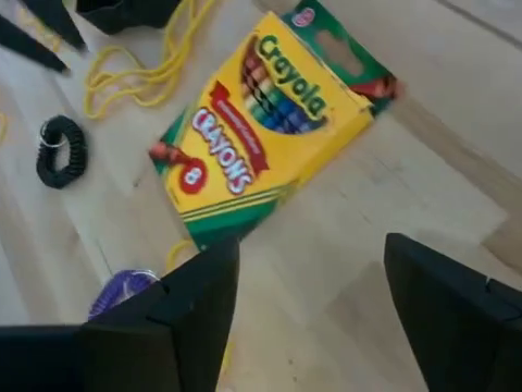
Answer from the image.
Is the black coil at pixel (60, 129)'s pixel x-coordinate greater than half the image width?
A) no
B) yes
A)
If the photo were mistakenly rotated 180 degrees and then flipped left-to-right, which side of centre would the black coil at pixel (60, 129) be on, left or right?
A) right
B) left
B)
